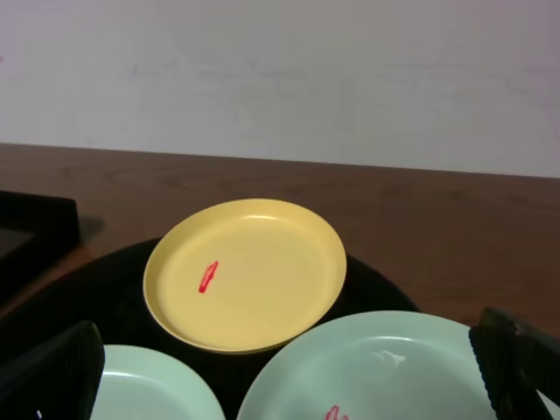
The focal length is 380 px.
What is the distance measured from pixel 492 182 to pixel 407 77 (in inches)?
7.86

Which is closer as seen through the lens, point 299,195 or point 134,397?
point 134,397

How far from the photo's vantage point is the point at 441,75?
0.53 metres

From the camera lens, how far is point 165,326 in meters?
0.30

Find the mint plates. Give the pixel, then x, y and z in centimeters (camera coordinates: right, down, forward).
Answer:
[152,391], at (-8.9, 12.7, 26.4)

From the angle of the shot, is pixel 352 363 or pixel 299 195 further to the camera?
pixel 299 195

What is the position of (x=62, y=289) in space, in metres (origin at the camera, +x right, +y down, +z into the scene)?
(-0.202, 0.074, 0.348)

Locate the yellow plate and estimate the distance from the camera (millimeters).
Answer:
(244, 272), 361 millimeters

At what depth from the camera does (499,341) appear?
0.09m

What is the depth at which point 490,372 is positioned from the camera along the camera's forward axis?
0.09 metres

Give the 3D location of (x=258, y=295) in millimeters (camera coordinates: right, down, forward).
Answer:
(-19, 76, 337)

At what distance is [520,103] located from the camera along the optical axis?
1.729ft

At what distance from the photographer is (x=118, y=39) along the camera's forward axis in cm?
60.5

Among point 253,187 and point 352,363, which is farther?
point 253,187

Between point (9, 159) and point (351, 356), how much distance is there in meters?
0.72

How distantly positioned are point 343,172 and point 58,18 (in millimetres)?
528

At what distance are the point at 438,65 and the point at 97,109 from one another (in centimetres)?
57.2

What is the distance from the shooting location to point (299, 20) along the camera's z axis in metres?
0.53

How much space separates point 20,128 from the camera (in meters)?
0.74
